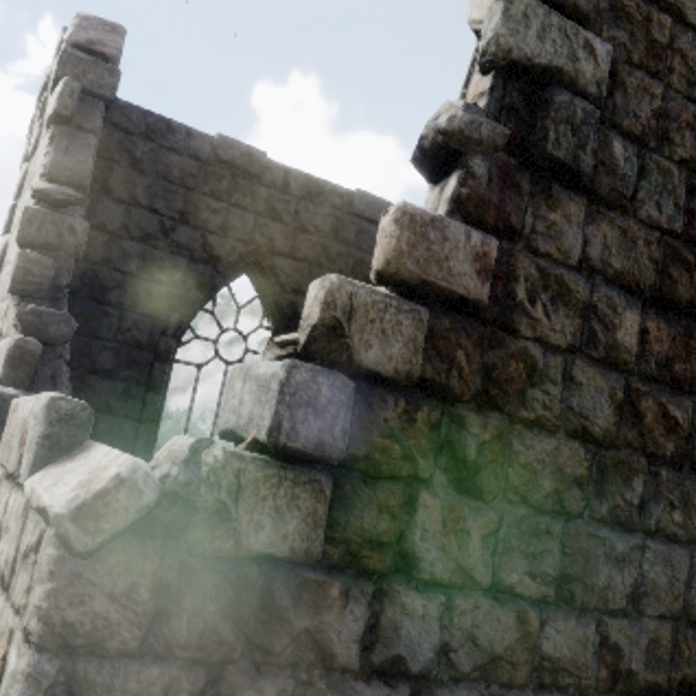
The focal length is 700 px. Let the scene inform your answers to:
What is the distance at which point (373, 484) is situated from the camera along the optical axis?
3.10 metres

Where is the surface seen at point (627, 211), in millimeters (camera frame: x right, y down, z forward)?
(1467, -740, 4080)

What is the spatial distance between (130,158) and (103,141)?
363 mm

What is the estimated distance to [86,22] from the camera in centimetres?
653

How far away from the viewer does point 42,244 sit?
573 centimetres

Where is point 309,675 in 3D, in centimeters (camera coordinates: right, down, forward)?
(-17, 135, 290)

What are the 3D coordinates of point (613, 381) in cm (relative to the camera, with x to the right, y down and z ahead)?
(136, 18, 398)

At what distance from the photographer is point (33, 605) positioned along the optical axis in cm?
237

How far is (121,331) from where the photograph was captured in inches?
314

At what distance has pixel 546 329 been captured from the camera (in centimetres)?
371

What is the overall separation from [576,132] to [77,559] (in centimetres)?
309

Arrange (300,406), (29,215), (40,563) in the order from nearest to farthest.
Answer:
(40,563) → (300,406) → (29,215)

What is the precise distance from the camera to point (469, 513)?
3399mm

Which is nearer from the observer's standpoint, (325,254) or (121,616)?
(121,616)

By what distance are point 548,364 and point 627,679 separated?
1.73m

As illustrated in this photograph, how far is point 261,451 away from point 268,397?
0.22 m

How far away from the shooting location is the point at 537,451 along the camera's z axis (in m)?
3.65

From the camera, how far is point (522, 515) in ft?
11.8

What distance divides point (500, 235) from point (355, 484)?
142 cm

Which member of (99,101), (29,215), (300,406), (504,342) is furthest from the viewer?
(99,101)

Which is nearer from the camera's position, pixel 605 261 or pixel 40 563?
pixel 40 563

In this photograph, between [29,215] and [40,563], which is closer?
[40,563]

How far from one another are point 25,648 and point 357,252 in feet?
26.3
